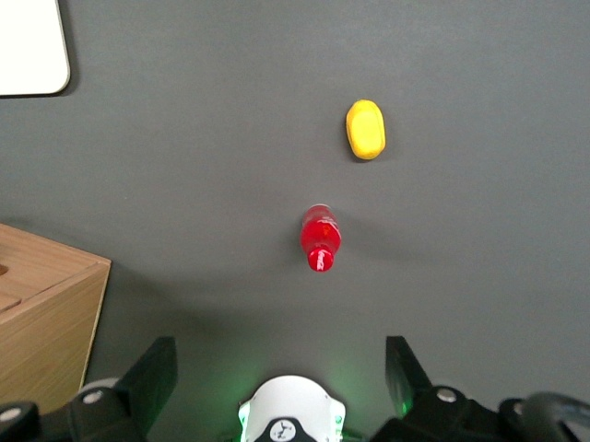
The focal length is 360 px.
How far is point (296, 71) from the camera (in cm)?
50.9
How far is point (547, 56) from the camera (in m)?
0.496
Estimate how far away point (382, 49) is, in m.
0.500
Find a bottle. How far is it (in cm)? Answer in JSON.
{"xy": [320, 234], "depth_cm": 41.0}
